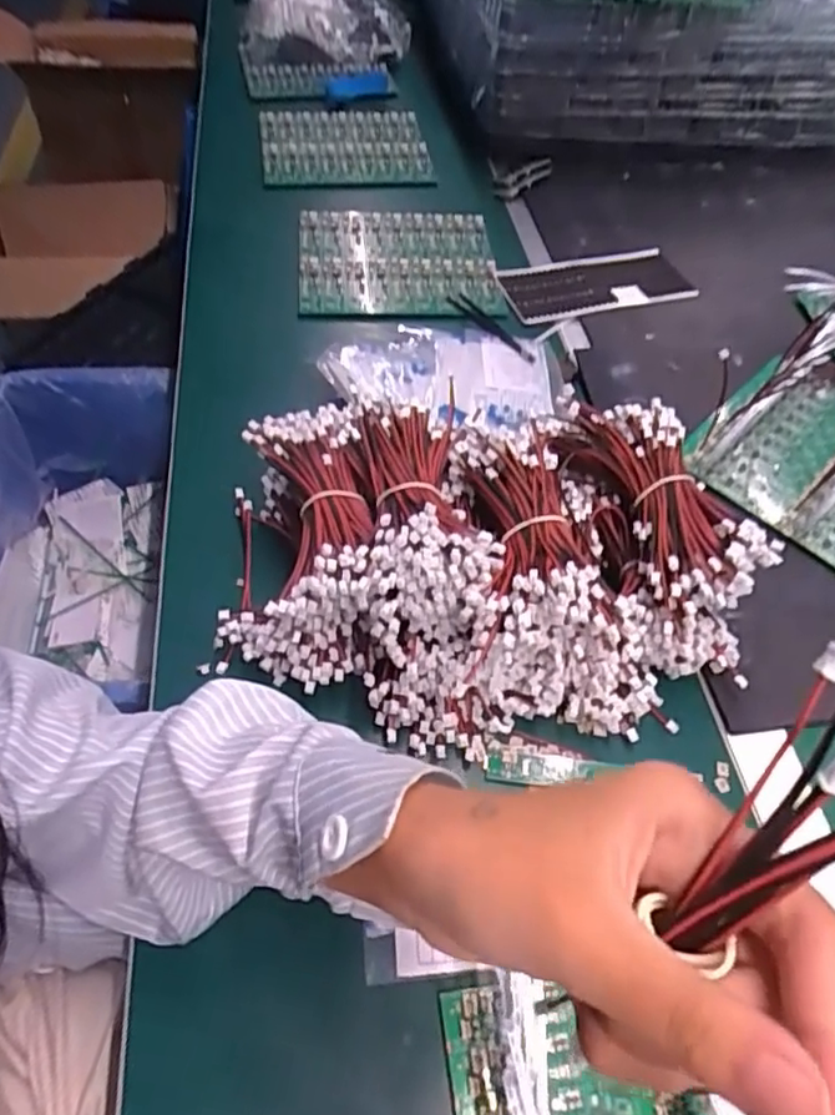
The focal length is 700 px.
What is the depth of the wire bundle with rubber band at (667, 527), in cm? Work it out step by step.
Edges: (617, 405), (744, 688)
True size ≈ 20.8 cm
Size in pixels = √((744 - 617)² + (688 - 405)²) = 310 px
Depth = focal length × true size / size in pixels = 700 × 20.8 / 310 = 47.0 cm
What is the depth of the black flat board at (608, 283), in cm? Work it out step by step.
Edges: (505, 299), (681, 274)
True size ≈ 18.6 cm
Size in pixels = √((681 - 505)² + (299 - 274)²) = 178 px
Depth = focal length × true size / size in pixels = 700 × 18.6 / 178 = 73.1 cm
